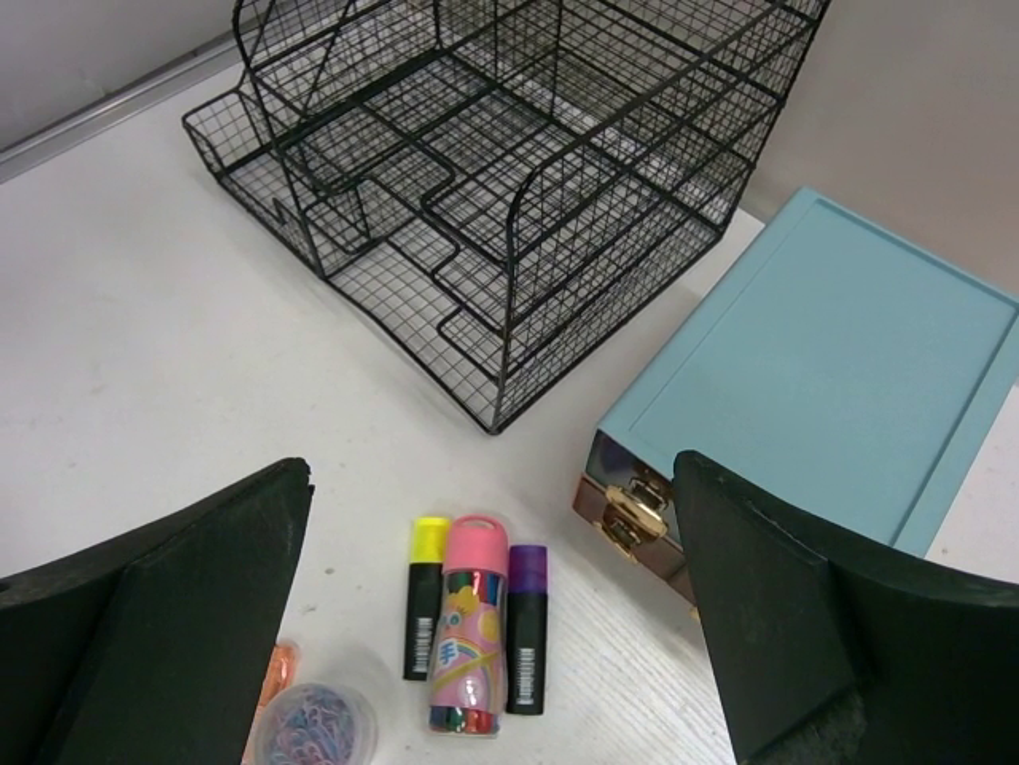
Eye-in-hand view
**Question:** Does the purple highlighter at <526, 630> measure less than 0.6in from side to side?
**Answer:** No

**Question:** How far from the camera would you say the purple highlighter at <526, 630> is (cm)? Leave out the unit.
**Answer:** 40.3

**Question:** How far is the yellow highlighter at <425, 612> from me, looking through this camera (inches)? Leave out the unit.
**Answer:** 16.2

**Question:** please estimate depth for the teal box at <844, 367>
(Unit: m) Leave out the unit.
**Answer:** 0.346

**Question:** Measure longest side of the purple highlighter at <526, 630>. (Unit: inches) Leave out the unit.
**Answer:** 4.1

